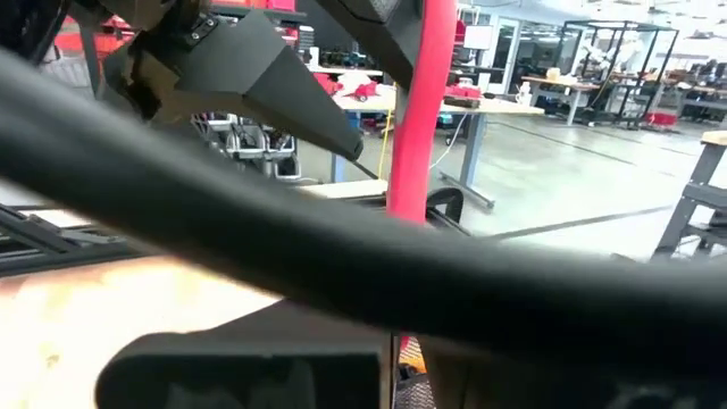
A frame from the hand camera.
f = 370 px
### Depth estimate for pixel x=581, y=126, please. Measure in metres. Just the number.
5.277

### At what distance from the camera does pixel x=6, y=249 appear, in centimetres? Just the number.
41.8

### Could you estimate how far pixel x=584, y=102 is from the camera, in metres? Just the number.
4.885

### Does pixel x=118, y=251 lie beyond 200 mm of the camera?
yep

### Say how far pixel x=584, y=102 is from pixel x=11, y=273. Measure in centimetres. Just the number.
576.3

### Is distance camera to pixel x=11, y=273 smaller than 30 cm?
nope

